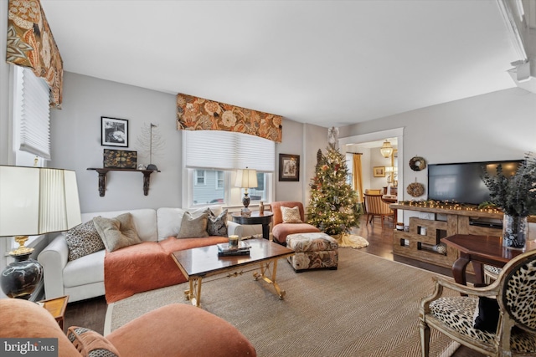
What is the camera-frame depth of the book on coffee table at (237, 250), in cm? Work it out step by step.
Edge pixels: (217, 250), (250, 247)
Actual span across the line of sight ≈ 34.0 cm
Apparent span = sqrt((250 - 217)^2 + (250 - 247)^2) = 33 px
Focal length ≈ 230 px
Depth = focal length * actual span / apparent span = 230 * 34.0 / 33 = 237.0 cm
